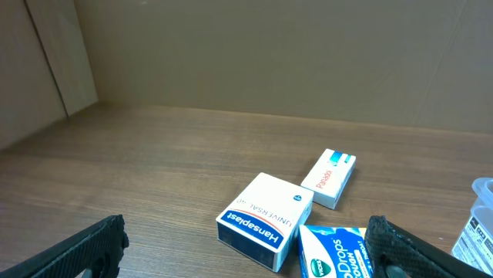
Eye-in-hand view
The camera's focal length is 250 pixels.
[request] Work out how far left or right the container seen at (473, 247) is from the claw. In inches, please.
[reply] 8.1 in right
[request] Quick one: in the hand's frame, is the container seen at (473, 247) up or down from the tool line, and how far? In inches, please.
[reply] 4.5 in down
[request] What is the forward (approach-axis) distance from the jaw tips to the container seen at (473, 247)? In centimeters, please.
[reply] 8.9 cm
